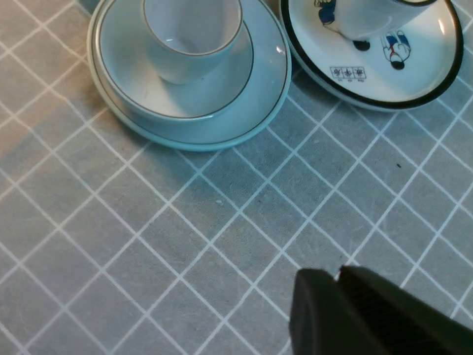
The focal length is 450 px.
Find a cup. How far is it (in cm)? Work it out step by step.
Pixel: (193, 26)
Edges: (145, 42), (234, 42)
Span in pixels = 234 − 145 = 89 px
True span ≈ 6.5 cm
Depth = focal length × true span / span in pixels = 450 × 6.5 / 89 = 32.9 cm
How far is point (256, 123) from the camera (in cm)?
39.1
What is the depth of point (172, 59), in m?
0.33
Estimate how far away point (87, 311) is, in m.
0.34
